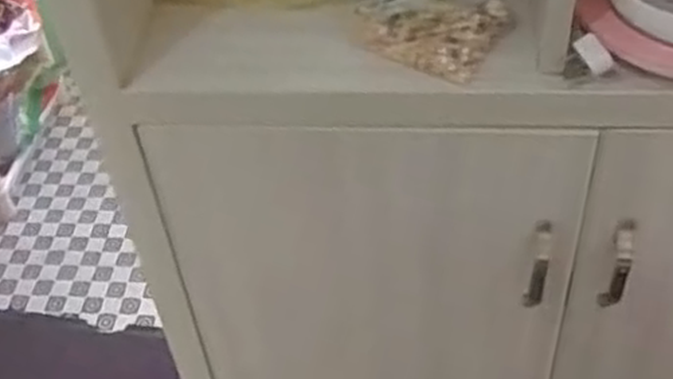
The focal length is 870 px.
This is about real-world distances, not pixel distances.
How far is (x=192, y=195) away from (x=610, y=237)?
1.224ft

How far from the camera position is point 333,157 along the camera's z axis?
29.72 inches

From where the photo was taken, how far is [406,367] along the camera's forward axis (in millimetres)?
967

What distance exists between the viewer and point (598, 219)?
0.755 metres

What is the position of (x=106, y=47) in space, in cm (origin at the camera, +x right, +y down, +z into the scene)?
(-17.8, -11.0, 66.8)

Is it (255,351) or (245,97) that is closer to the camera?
(245,97)

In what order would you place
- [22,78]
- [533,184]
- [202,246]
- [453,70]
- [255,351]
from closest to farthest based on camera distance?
[453,70]
[533,184]
[202,246]
[255,351]
[22,78]

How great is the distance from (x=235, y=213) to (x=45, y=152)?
49.31 inches

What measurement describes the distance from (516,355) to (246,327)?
0.287 meters

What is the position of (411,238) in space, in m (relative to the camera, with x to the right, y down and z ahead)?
(0.070, 0.045, 0.808)

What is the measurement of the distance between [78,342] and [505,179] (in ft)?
3.558

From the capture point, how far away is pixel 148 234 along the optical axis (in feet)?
2.675

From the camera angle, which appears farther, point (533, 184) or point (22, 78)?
point (22, 78)

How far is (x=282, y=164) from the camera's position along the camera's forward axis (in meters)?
0.764

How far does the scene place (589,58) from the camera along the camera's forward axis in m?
0.648

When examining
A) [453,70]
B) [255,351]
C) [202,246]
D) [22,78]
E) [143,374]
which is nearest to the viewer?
[453,70]

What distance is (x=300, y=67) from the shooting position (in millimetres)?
714

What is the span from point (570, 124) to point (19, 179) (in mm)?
1455

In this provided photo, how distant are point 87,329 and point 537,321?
992 mm

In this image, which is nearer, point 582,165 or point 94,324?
point 582,165

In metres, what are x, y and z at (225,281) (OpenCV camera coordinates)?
(-0.113, 0.093, 0.882)

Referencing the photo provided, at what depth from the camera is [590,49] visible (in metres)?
0.648

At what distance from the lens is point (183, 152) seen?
75.2 centimetres
